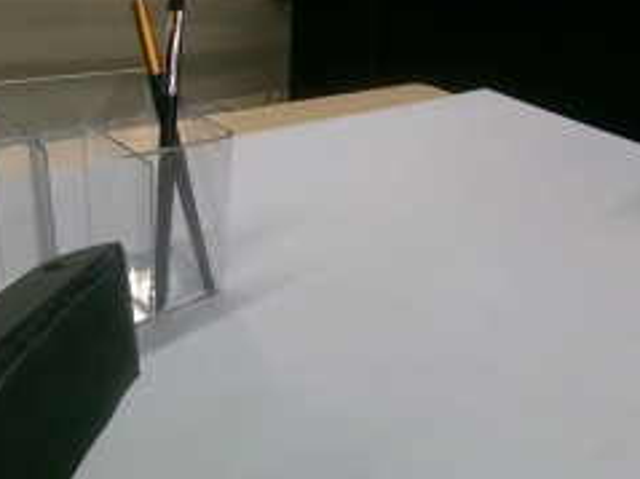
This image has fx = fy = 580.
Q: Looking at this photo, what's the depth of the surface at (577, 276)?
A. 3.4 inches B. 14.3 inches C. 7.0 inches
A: B
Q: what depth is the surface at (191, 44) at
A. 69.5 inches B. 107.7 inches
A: A
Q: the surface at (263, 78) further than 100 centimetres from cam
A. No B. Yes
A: B
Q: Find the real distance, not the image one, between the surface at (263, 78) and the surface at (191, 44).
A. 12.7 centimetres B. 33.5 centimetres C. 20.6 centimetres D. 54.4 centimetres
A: B
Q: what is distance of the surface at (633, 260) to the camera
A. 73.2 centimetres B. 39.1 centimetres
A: B
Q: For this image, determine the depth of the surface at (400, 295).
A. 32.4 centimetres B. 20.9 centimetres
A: A
